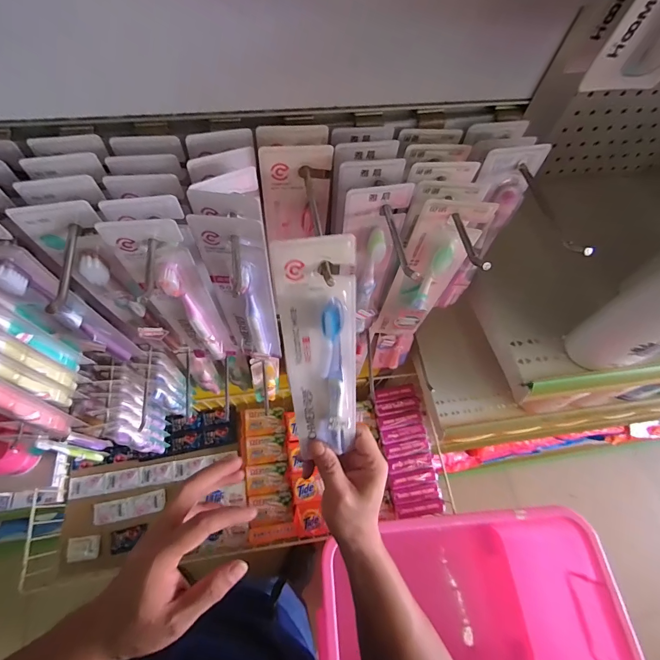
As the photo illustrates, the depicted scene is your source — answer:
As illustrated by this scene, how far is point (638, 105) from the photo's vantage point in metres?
0.523

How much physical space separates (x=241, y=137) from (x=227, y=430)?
2.590 ft

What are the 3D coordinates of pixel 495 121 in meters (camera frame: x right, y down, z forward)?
(0.143, -0.180, 0.312)

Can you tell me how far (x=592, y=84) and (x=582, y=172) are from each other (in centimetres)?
51.1

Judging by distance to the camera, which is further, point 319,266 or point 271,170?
point 271,170

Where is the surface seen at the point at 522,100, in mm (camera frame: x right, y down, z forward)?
(162, -192, 303)

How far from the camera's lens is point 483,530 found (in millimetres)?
989

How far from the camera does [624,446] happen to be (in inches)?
55.63

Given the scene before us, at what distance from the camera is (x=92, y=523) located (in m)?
0.806

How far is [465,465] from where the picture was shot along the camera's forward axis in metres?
1.185

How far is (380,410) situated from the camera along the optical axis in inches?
35.07

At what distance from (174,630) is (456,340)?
0.663 metres

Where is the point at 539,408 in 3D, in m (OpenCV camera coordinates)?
(0.406, 0.153, 0.684)

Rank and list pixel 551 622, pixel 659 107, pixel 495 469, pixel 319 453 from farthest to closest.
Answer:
1. pixel 495 469
2. pixel 551 622
3. pixel 659 107
4. pixel 319 453

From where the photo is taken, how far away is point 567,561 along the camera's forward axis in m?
0.721

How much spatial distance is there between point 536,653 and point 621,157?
3.440 ft

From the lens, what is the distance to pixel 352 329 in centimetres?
27.7

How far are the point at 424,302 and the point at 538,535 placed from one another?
0.761 meters

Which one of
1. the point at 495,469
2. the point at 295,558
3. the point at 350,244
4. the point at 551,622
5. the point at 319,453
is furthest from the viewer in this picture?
the point at 495,469

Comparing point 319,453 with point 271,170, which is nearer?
point 271,170

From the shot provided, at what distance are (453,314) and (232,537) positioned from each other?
0.694 m

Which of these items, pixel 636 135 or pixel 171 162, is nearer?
pixel 171 162

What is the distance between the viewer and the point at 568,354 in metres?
0.450
